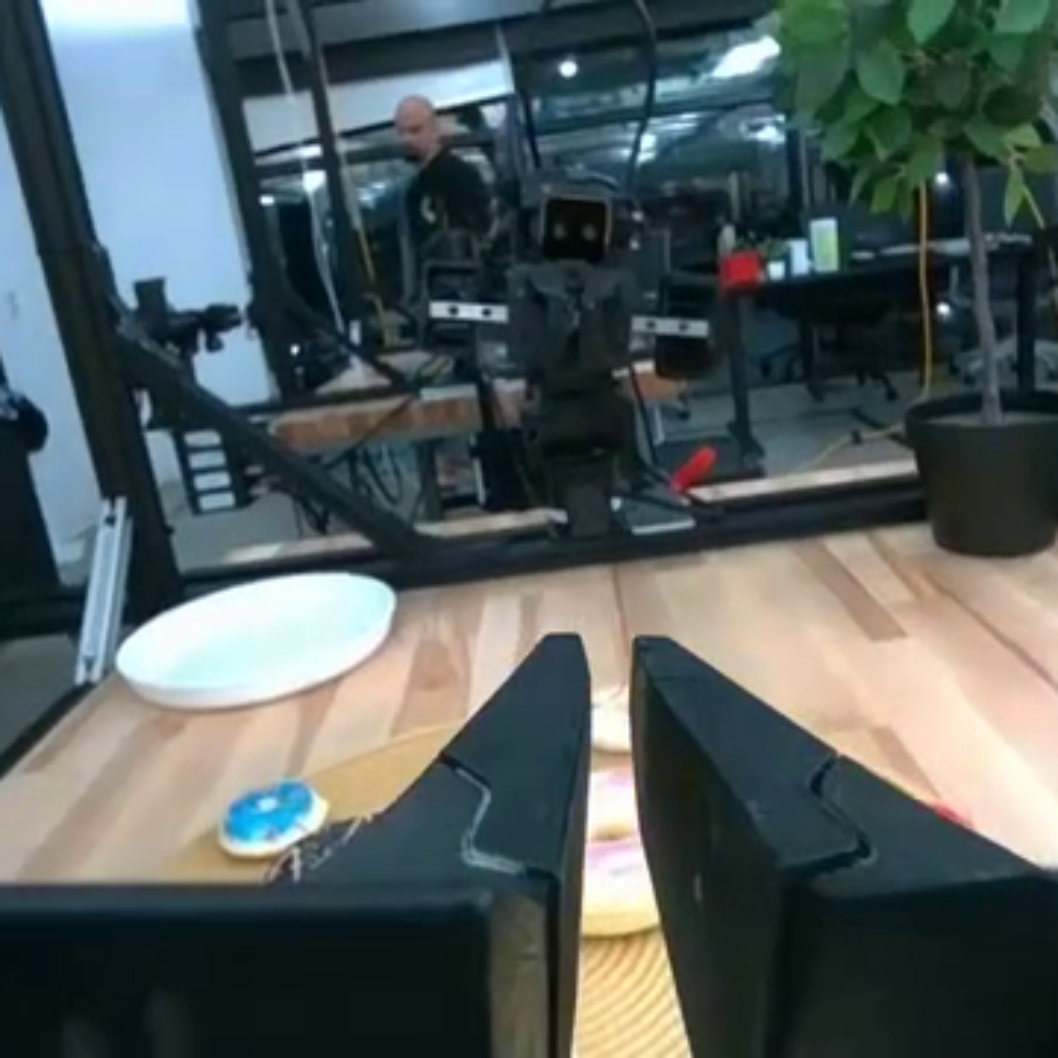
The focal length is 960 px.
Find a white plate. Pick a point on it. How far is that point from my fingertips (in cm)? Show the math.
Where the fingertips would meet: pixel (627, 687), depth ≈ 10.9 cm
White plate: pixel (260, 642), depth ≈ 68.4 cm
Ahead = object depth - fingertip depth = 68.4 - 10.9 = 57.5 cm
Right of the fingertips ≈ -20.6 cm
Down from the fingertips ≈ 6.6 cm
Distance = √(ahead² + right² + down²) = √(57.5² + (-20.6)² + 6.6²) = 61.4 cm
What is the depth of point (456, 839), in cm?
6.3
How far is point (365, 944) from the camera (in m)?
0.035
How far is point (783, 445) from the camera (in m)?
4.428
